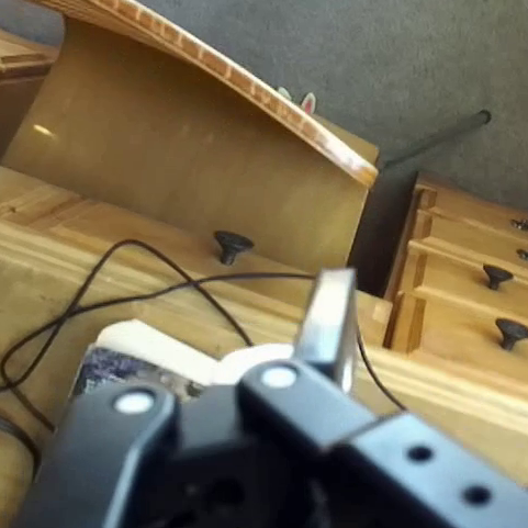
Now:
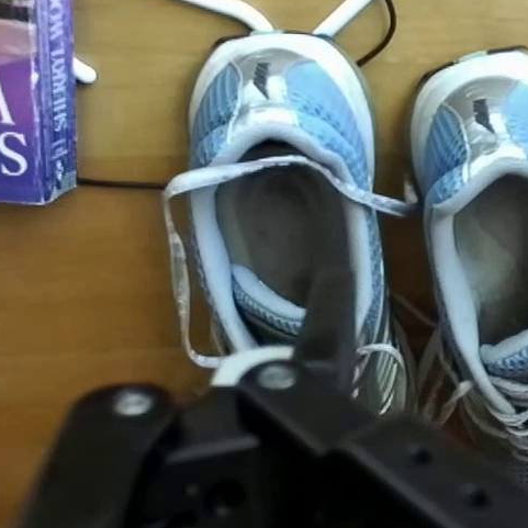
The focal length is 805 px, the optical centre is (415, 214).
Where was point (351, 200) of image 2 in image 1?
out of view
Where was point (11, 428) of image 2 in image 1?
out of view
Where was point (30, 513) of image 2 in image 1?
on the gripper
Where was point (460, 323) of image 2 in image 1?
out of view
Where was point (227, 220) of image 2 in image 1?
out of view
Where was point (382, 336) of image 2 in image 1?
out of view
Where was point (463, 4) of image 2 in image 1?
out of view
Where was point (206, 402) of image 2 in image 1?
on the gripper
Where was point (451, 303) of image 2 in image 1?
out of view
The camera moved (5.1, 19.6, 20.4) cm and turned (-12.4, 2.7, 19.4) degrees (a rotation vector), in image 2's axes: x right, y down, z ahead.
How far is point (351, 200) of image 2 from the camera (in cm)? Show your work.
Same point in image 1: out of view, so can't triangulate
Depth: about 31.2 cm
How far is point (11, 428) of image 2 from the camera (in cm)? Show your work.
Same point in image 1: out of view, so can't triangulate
Depth: about 45.3 cm
